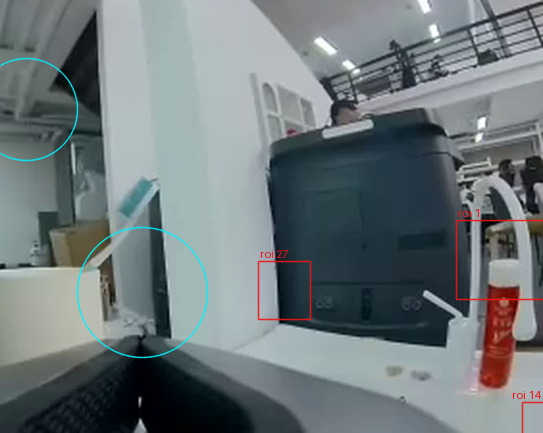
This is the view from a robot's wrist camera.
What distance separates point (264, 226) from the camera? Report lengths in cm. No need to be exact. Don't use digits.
eighty-five centimetres
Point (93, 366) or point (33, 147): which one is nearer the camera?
point (93, 366)
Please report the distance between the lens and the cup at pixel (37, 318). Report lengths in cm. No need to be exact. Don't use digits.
thirteen centimetres
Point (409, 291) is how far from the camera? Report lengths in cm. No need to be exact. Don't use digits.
seventy-nine centimetres
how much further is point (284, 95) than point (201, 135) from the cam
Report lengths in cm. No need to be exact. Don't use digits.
one hundred eighty-one centimetres
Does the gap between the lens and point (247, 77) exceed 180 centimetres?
no
